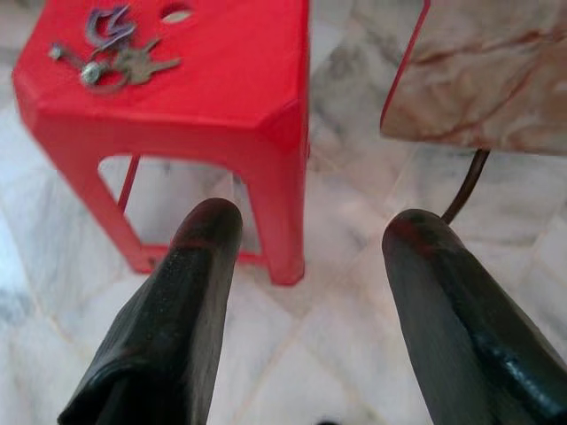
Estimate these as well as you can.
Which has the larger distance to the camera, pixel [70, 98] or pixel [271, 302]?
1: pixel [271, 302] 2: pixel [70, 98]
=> 1
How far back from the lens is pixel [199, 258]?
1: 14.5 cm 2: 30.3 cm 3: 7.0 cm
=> 3
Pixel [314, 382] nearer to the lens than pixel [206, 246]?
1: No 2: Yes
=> 1
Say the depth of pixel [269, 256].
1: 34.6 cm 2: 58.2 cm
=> 2
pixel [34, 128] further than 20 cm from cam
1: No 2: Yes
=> 2
